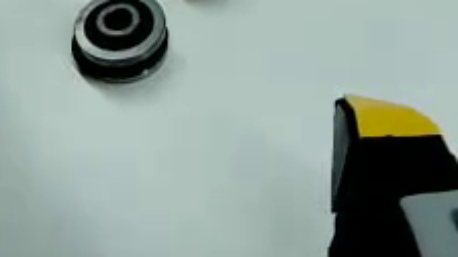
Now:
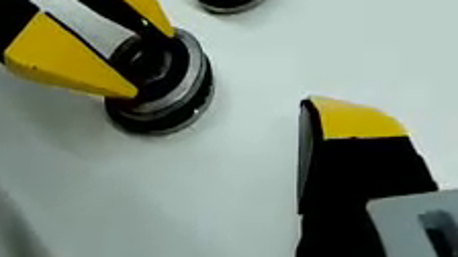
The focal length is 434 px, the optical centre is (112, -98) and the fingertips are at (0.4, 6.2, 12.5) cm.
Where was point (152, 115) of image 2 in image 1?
[111, 62]
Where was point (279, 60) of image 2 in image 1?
[228, 44]
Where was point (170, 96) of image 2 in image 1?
[129, 51]
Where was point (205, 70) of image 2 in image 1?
[163, 37]
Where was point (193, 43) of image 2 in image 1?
[158, 12]
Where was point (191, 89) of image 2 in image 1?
[149, 50]
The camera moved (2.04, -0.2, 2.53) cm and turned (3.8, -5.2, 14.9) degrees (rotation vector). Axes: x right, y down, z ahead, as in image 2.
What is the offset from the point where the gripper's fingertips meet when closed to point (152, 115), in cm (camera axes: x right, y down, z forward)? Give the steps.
Same point in image 1: (111, 62)
Lens distortion: significant, but it mostly cancels in the depth
Without the rotation = (111, 62) rotated by (-3.8, 5.2, -14.9) degrees = (197, 86)
Disparity in x = 197 - 152 = 45 px
Pixels from centre = 197 - 112 = 85 px
Depth = (focal length · move right - pixels from centre · move ahead) / disparity = (434 · 2.04 - 85 · 2.53) / 45 = (885.36 - 215.05) / 45 = 670.31 / 45 = 14.9 cm
Right of the camera ≈ 1.5 cm
Down from the camera ≈ 8.0 cm
Offset = (right, down, depth) - fingertips = (1.5, 8.0, 14.9) - (0.4, 6.2, 12.5) = (1.1, 1.8, 2.4) cm
Between the fingers? no
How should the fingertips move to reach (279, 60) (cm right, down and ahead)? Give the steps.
Same point in image 1: (228, 44)
Lens distortion: too large to triangulate
Depth by eye ≈ 15.2 cm
Right of the camera ≈ 6.5 cm
Down from the camera ≈ 6.1 cm
Offset = (right, down, depth) - fingertips = (6.5, 6.1, 15.2) - (0.4, 6.2, 12.5) = (6.1, -0.1, 2.7) cm
Between the fingers? no
